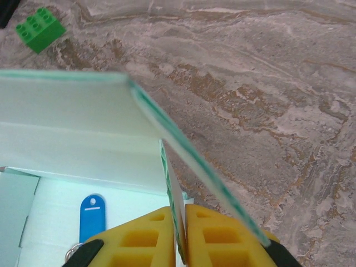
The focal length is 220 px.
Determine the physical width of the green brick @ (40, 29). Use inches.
1.9 in

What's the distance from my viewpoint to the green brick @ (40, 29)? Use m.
0.259 m

